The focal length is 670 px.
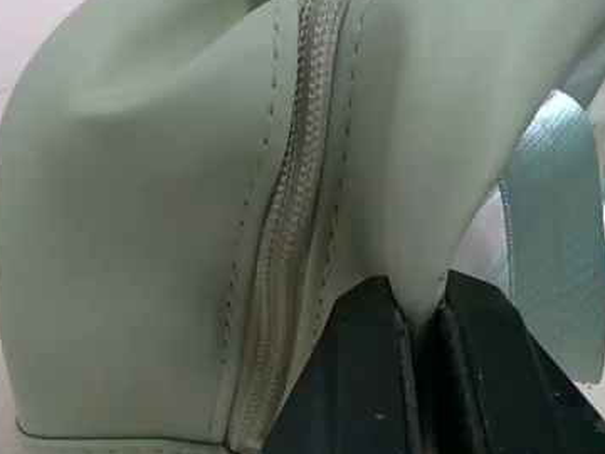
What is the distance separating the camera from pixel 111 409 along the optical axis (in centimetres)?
11.8

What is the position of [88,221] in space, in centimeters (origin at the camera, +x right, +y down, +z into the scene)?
(-3.3, -0.1, 10.7)

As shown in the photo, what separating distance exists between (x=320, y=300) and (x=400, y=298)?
22mm

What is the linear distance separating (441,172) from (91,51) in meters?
0.06

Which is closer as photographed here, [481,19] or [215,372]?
[481,19]

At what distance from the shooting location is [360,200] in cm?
9.8

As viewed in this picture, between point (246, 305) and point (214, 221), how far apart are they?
0.01 meters

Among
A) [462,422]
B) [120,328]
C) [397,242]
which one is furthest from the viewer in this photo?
[120,328]

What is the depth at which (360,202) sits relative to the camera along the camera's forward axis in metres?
0.10

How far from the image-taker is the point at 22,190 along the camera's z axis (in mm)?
108

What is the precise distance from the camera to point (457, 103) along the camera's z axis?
0.279 feet

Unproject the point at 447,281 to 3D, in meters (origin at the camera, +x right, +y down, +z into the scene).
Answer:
(0.020, 0.007, 0.087)

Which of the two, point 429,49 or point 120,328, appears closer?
point 429,49

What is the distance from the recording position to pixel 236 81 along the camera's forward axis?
98 mm

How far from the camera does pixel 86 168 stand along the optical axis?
10.5cm

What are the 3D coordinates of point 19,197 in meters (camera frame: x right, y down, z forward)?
(-0.045, -0.005, 0.109)

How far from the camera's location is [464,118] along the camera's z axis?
0.08m

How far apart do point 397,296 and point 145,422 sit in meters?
0.06

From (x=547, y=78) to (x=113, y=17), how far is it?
69mm

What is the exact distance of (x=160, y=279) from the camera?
11.0cm

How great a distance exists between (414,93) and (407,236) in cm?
1.9

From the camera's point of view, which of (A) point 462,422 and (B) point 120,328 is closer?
(A) point 462,422

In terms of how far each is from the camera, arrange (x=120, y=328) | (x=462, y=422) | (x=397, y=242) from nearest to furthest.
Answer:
1. (x=462, y=422)
2. (x=397, y=242)
3. (x=120, y=328)
